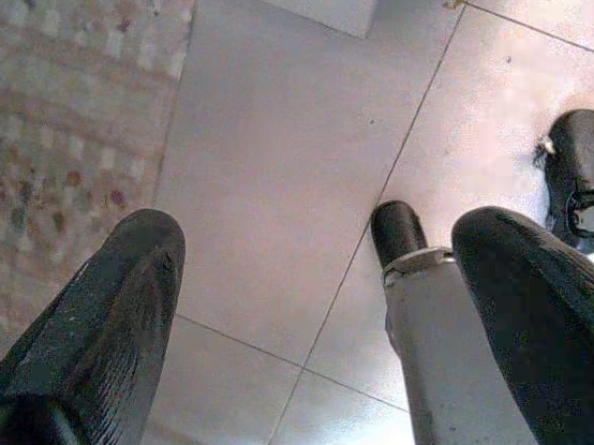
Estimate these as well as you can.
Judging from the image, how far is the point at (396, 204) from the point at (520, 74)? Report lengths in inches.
Approx. 9.1 in.
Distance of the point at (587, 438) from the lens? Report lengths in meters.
Approx. 0.066 m.
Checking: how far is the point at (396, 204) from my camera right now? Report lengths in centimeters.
Approx. 61.3 cm.
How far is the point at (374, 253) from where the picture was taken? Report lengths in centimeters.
Approx. 63.8 cm.
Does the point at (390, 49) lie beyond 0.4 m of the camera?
Yes.
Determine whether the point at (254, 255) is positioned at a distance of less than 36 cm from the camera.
No.
